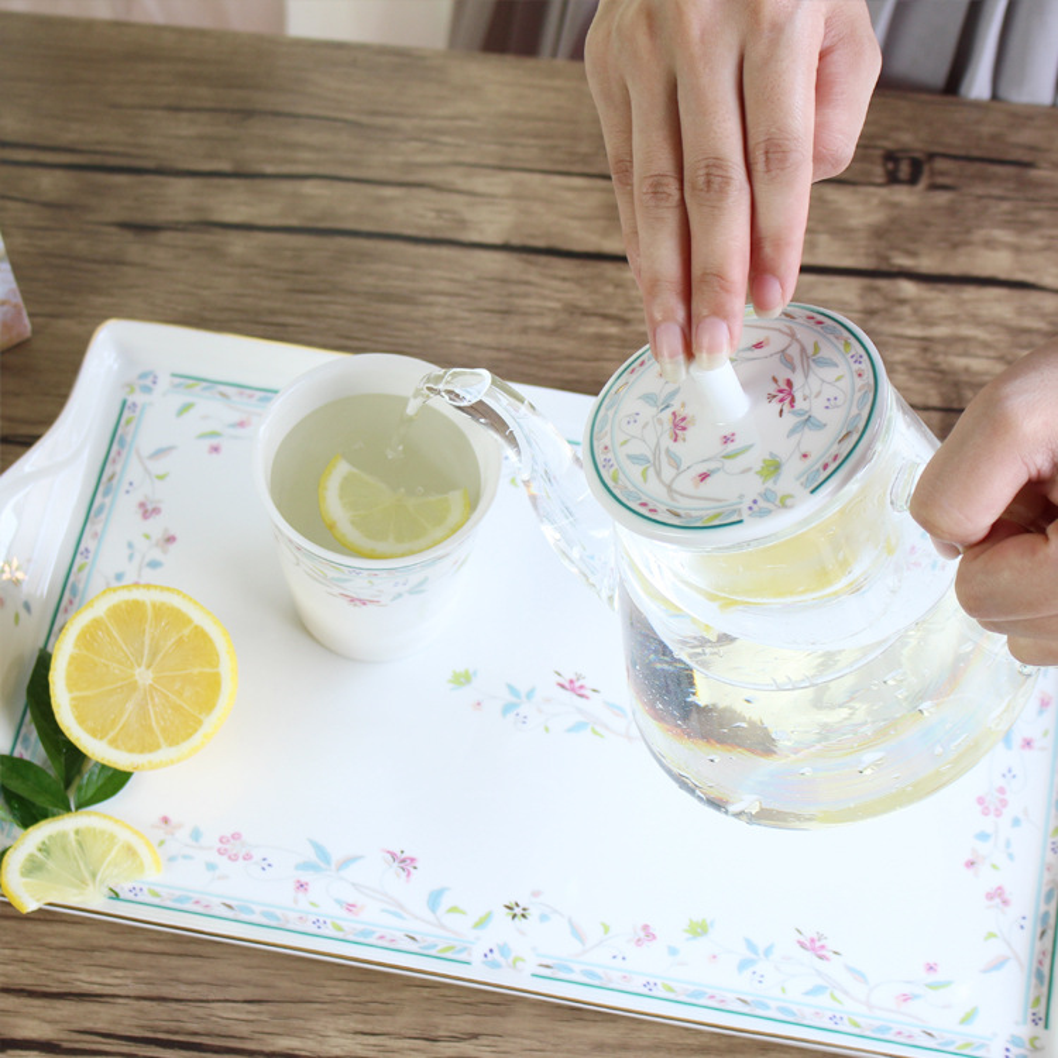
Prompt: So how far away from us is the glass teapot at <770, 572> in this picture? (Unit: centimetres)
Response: Approximately 47.2 cm.

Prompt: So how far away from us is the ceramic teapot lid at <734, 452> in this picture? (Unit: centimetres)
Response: Approximately 44.9 cm.

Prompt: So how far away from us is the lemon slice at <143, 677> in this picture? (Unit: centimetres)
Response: Approximately 57.3 cm.

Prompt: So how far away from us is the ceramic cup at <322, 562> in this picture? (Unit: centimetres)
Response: Approximately 53.8 cm.

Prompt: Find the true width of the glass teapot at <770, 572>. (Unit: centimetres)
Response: roughly 15.0 cm

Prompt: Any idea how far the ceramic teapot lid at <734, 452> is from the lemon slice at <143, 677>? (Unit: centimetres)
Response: 23.0 cm

